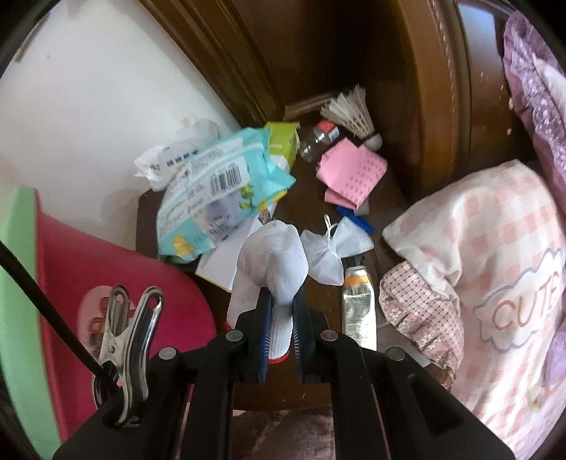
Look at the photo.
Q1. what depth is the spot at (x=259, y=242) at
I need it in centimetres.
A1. 11.6 centimetres.

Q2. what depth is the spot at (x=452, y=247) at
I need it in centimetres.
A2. 15.7 centimetres.

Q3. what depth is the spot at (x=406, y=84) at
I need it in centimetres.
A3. 13.0 centimetres.

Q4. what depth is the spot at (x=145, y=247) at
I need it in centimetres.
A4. 34.7 centimetres.

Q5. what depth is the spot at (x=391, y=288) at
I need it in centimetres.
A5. 19.7 centimetres.

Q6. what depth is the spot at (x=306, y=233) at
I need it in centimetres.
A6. 23.3 centimetres.

